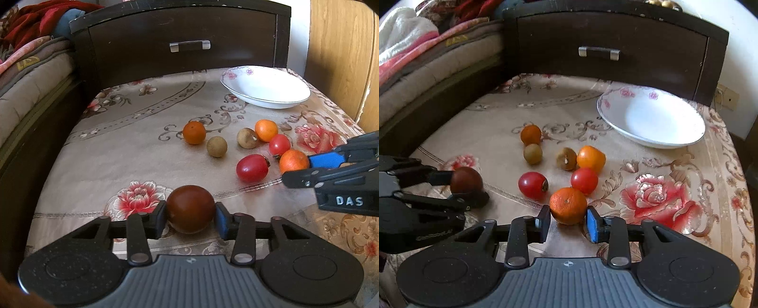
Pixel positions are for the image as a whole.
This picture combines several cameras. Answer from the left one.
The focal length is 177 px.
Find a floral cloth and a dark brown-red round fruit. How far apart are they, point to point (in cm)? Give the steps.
Floral cloth: pixel (132, 132), depth ≈ 26.4 cm
Dark brown-red round fruit: pixel (190, 208), depth ≈ 12.5 cm
Difference in the image plane ≈ 12.2 cm
Depth difference = 26.4 - 12.5 = 13.9 cm
Straight-line distance = √(difference in the image plane² + depth difference²) = √(12.2² + 13.9²) = 18.5 cm
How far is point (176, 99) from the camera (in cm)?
32.9
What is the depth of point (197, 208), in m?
0.126
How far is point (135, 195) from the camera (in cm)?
18.5
